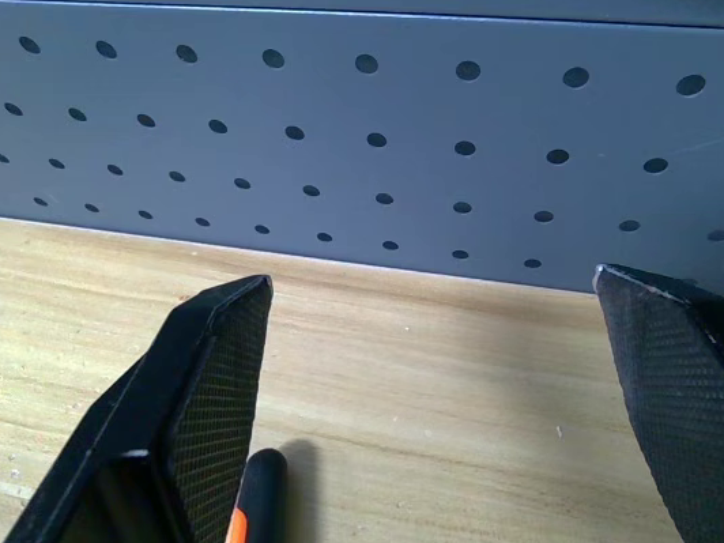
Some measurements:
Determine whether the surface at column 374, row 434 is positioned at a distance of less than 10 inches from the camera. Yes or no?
Yes.

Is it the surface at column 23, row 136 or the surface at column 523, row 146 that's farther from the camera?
The surface at column 23, row 136.

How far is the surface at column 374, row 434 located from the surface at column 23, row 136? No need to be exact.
7 inches.

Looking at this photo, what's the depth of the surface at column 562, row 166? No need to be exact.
6 inches.

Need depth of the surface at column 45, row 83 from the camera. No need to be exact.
7 inches.

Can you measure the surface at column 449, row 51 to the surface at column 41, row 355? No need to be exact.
7 inches.

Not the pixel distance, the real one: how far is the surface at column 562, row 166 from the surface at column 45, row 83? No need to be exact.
7 inches.

